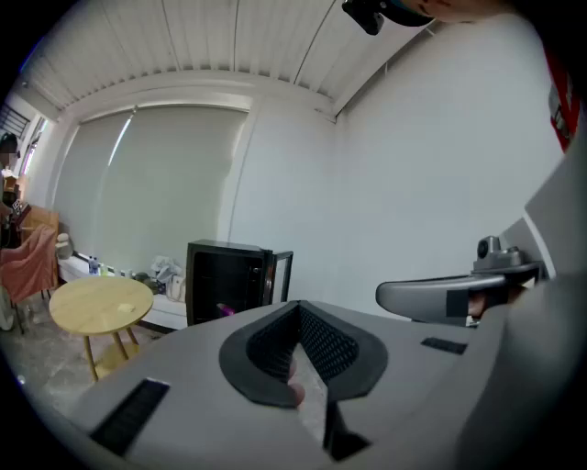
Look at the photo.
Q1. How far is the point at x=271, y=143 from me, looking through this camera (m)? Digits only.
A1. 1.24

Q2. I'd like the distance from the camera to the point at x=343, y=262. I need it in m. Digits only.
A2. 1.15

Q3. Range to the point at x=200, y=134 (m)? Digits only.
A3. 1.16

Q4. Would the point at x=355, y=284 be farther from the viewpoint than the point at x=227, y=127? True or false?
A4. false

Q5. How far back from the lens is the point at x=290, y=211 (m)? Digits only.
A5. 1.26

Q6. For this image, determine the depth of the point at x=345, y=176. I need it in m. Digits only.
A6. 1.25

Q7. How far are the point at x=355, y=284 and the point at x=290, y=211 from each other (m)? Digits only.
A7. 0.84

